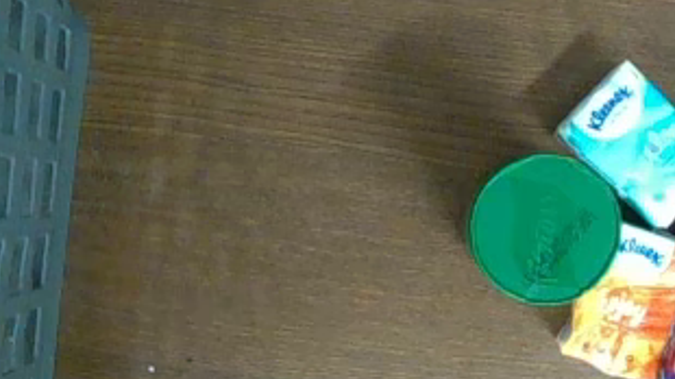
* **the spot at pixel (532,319) depth estimate:** 37.9 cm
* **camera-to-spot at pixel (7,327) distance:** 36.1 cm
* **nearest to cam (the spot at pixel (64,205)|the spot at pixel (586,321)):** the spot at pixel (586,321)
* **farther from viewpoint the spot at pixel (356,367) vs the spot at pixel (517,229):** the spot at pixel (356,367)
* **d(the spot at pixel (7,327), the spot at pixel (586,321)):** 28.5 cm
* **depth of the spot at pixel (471,299):** 38.5 cm
